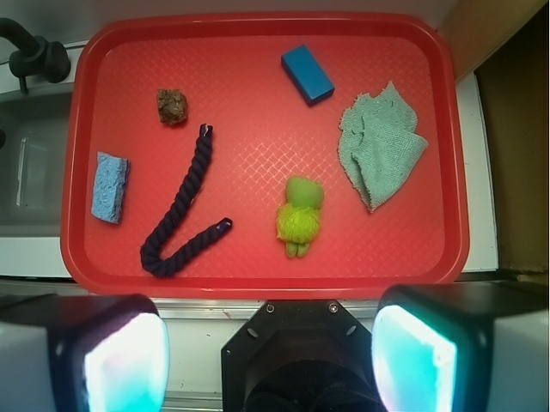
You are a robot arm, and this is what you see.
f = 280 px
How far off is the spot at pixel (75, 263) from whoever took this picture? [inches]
11.4
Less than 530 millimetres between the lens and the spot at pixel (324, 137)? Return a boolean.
True
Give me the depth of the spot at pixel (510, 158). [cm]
27.0
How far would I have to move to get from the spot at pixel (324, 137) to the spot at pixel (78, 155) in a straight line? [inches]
10.6
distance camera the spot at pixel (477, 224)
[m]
0.295
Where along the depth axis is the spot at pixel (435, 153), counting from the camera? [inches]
11.8
